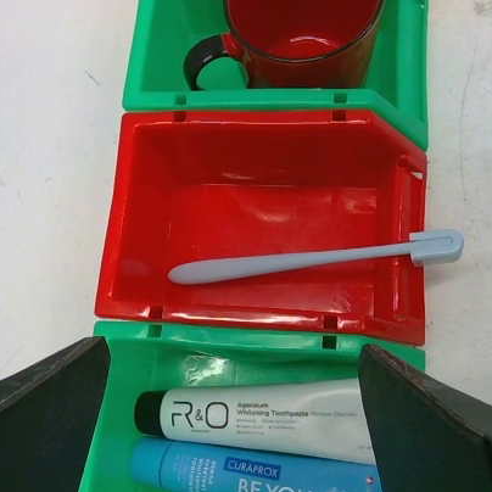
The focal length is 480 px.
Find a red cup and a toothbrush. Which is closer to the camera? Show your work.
Red cup: at (291, 43), depth ≈ 33.8 cm
Toothbrush: at (437, 246), depth ≈ 25.8 cm
Compare the depths: 25.8 < 33.8
Answer: toothbrush
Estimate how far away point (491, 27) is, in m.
0.337
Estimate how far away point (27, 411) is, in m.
0.098
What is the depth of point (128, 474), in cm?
28.4
